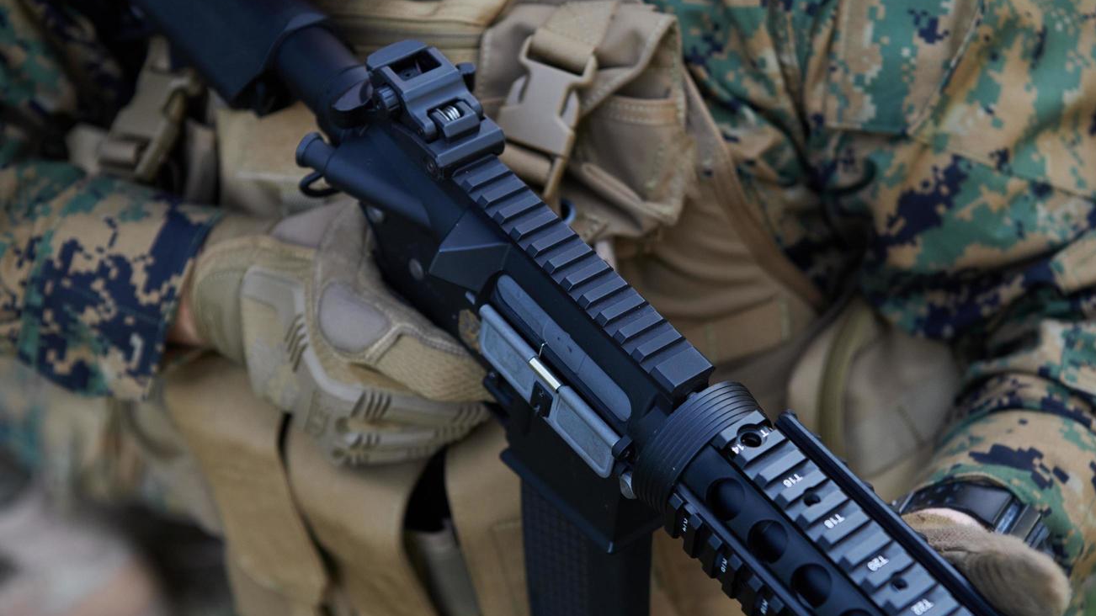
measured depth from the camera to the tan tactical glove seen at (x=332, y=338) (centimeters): 81.0
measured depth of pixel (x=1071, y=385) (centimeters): 79.5
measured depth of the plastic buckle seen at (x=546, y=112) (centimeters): 79.6
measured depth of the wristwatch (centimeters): 74.9
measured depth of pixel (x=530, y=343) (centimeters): 72.4
